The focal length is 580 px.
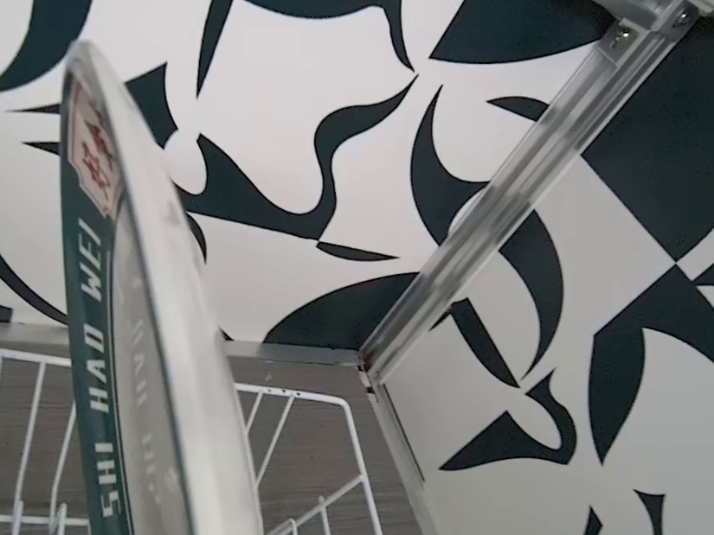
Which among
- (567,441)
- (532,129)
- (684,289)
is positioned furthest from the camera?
(532,129)

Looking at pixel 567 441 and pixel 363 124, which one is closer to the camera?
pixel 363 124

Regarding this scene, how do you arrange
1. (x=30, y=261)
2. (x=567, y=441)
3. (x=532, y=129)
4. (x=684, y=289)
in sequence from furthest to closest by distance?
(x=532, y=129) > (x=567, y=441) > (x=684, y=289) > (x=30, y=261)

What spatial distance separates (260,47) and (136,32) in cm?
8.8

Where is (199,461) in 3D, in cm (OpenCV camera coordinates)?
(-1.8, 2.0, 6.1)

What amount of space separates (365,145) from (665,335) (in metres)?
0.278

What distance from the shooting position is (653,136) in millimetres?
529

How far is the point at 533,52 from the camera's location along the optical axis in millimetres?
521

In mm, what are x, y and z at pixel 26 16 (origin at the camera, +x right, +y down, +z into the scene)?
(-210, -147, 348)

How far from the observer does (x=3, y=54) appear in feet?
1.167

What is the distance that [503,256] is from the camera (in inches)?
24.83

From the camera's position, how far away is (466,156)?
57.6 centimetres

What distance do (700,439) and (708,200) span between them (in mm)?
167

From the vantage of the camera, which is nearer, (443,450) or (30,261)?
(30,261)

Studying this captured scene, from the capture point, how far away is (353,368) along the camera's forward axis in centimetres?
67.4

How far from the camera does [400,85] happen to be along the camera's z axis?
0.492 metres

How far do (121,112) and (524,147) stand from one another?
542 millimetres

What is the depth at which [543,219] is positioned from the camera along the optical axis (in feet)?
1.961

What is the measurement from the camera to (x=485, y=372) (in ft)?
2.057

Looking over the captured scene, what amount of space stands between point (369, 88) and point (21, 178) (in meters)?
0.279

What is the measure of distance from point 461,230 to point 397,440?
23.0 centimetres

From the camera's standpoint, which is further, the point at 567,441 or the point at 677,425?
the point at 567,441

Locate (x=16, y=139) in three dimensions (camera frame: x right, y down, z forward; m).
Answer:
(-0.247, -0.086, 0.392)
